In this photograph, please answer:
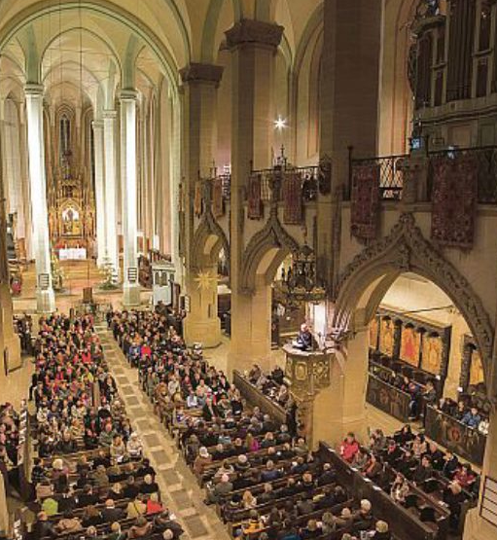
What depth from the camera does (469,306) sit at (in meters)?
8.72

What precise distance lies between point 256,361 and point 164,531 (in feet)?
29.4

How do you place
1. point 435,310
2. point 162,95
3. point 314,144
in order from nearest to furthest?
point 435,310
point 314,144
point 162,95

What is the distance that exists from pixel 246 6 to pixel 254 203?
5.54 meters

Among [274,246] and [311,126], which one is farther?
[311,126]

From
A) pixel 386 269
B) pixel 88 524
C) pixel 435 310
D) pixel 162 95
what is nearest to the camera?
pixel 88 524

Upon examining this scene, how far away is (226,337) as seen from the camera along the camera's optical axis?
23.2 m

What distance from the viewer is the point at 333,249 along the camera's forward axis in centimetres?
1208

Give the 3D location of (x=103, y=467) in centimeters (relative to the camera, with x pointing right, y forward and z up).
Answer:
(-304, 1076, -414)

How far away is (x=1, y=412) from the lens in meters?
13.5

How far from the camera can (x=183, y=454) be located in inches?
495

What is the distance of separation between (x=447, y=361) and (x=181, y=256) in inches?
493

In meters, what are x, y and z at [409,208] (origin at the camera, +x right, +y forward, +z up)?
(2.95, 9.77, 1.11)

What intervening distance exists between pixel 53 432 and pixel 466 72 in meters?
11.9

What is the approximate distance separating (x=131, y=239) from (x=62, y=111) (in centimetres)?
2289

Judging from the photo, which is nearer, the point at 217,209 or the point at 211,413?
the point at 211,413

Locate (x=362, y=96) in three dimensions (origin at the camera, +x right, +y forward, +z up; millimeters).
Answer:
(2469, 11704, 3758)

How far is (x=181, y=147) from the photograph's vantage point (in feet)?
72.6

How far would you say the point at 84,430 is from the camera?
41.1 feet

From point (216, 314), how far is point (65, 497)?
12744 millimetres

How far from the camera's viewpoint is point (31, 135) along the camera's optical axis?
25.8 metres

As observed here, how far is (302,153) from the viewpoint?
73.4 feet
